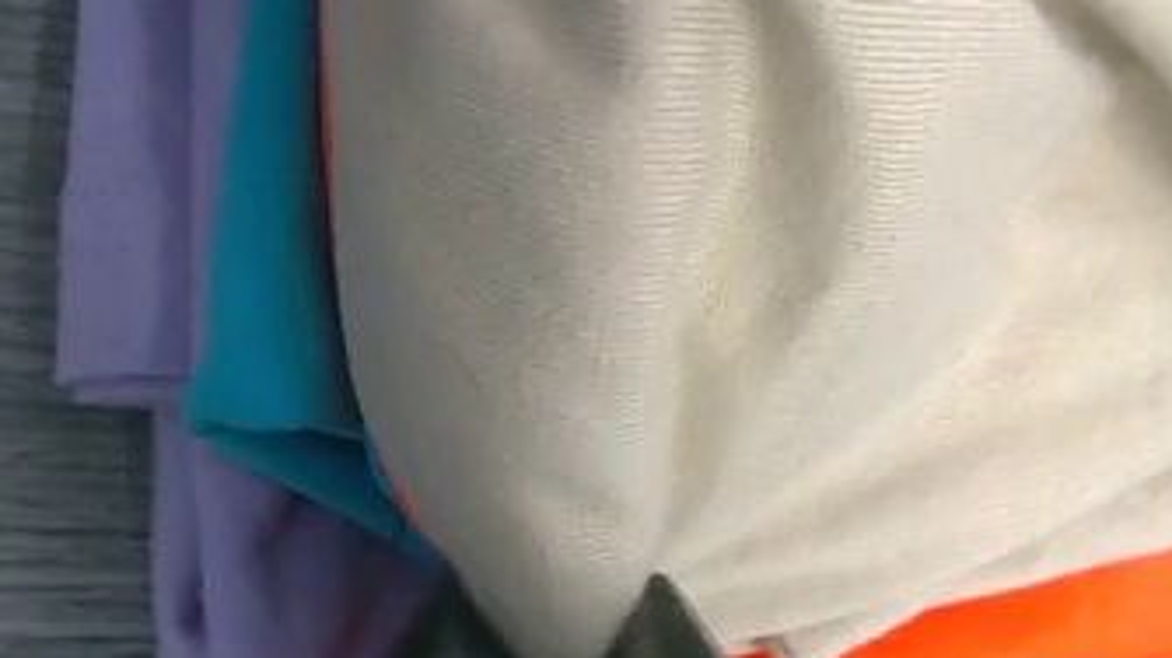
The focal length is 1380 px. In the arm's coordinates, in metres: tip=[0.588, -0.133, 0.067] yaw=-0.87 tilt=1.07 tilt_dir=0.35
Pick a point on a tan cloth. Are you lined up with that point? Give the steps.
Tan cloth: pixel (995, 71)
Spot straight below the gripper: (389, 588)
Gap right in the picture ≈ 0.015 m
Gap up in the picture ≈ 0.046 m
Picture right, in the arm's axes = (cos(yaw), sin(yaw)) = (cos(-0.87), sin(-0.87)) = (0.645, -0.764)
Picture up, in the arm's axes = (-sin(yaw), cos(yaw)) = (0.764, 0.645)
Move = gap right × picture right + gap up × picture up = 0.015 × (0.645, -0.764) + 0.046 × (0.764, 0.645) = (0.045, 0.018) m
Target = tip + move = (0.588, -0.133) + (0.045, 0.018) = (0.633, -0.115) m
Length of the move = √(0.045² + 0.018²) = 0.048 m
Lined up (within 0.02 m)? 0.048 ≥ 0.02, so no
